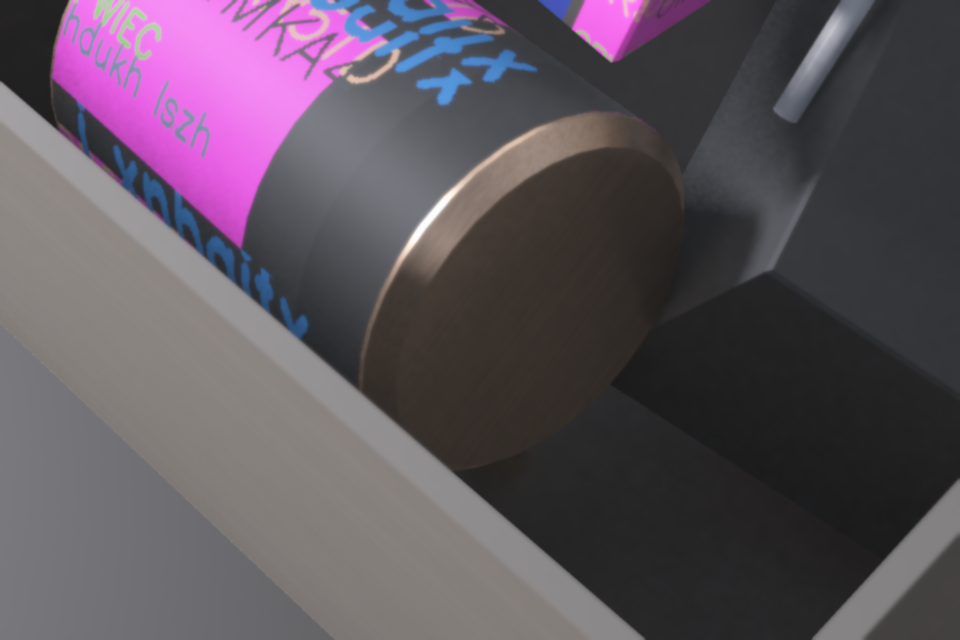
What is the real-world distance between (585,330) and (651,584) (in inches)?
5.06

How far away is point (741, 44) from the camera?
55.6 cm

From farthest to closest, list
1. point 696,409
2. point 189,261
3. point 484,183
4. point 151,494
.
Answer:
point 151,494 → point 696,409 → point 484,183 → point 189,261

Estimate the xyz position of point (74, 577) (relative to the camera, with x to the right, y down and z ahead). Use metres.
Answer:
(-0.100, 0.063, 0.514)

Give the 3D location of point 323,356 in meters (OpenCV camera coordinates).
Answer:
(-0.027, 0.006, 0.357)

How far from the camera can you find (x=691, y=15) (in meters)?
0.562

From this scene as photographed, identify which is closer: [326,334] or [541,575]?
[541,575]

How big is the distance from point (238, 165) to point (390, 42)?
0.034 m

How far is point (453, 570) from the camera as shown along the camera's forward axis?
29.7 centimetres

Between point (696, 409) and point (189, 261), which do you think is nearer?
point (189, 261)

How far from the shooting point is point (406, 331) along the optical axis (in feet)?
1.126

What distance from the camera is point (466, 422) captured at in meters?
0.369

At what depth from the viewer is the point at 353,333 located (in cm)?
34.7

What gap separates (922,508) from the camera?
1.323ft

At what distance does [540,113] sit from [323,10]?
0.048 metres

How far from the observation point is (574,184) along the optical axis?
0.351m

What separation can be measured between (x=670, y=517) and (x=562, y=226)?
15.7cm

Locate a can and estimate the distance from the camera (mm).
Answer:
(391, 195), 343 mm
